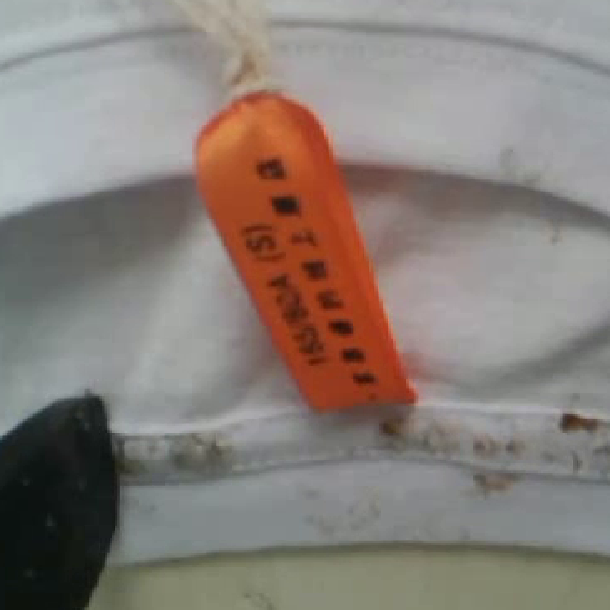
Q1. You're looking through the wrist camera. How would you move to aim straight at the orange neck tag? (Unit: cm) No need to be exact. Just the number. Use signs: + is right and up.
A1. (-1, +4)

